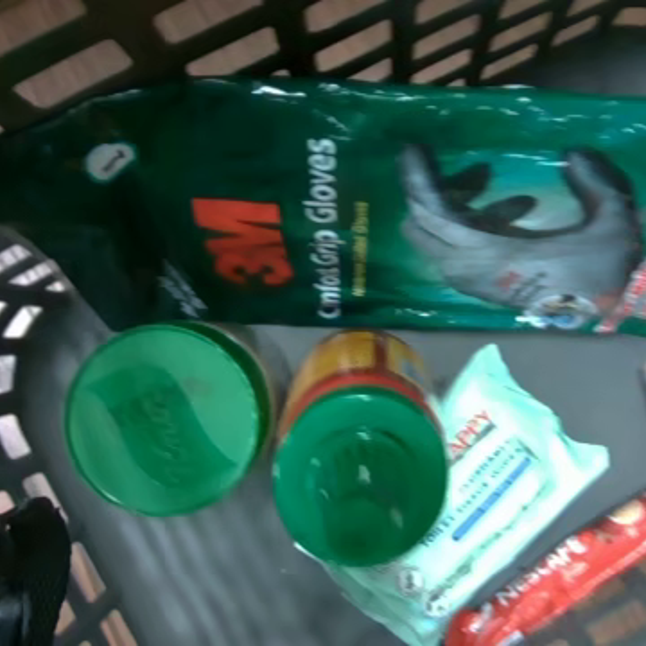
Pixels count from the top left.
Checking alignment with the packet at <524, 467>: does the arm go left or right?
right
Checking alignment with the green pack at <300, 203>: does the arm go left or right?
left
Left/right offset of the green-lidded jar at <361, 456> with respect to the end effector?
0.8 centimetres left
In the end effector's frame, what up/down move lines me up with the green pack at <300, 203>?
2.3 centimetres up
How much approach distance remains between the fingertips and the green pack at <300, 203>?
11.9 centimetres
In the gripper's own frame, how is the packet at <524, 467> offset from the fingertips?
5.7 centimetres right, 9.9 centimetres down and 13.4 centimetres forward
